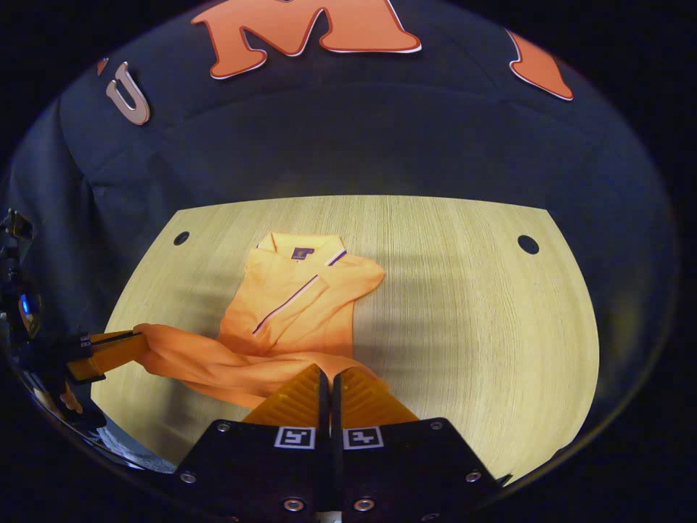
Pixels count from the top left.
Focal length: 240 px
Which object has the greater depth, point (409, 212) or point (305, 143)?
point (409, 212)

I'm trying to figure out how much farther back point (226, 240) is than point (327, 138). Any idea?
approximately 9.8 cm

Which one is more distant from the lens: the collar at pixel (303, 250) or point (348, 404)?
the collar at pixel (303, 250)

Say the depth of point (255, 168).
approximately 46.9 cm

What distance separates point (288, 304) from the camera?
approximately 33.7 cm

